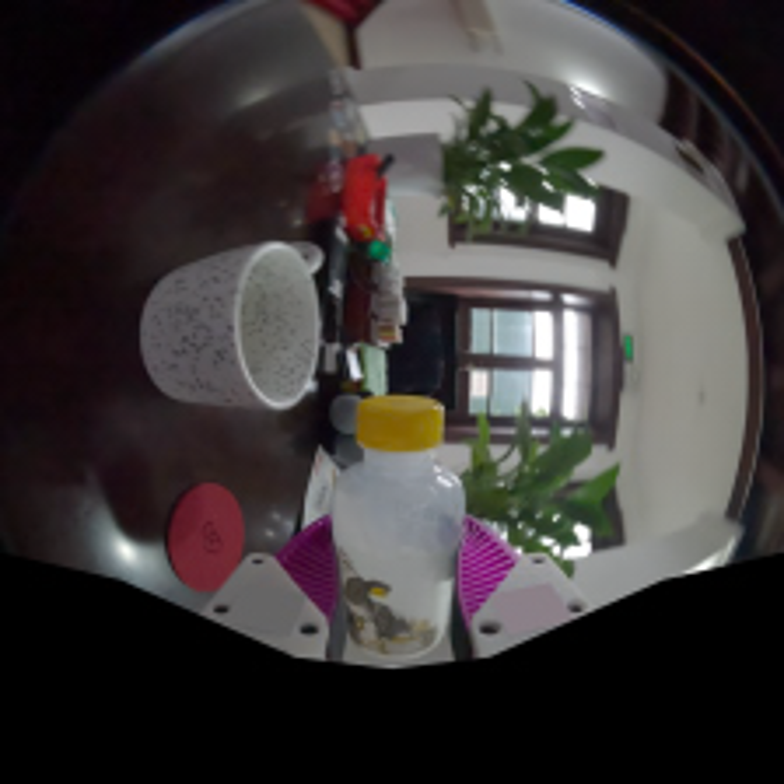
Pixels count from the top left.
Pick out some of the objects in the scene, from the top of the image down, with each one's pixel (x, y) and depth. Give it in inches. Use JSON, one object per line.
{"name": "white speckled mug", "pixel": [236, 327], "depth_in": 4.5}
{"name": "white paper card", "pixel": [323, 474], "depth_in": 16.2}
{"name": "green potted plant", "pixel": [523, 491], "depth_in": 21.8}
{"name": "red round coaster", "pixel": [208, 526], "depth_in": 7.0}

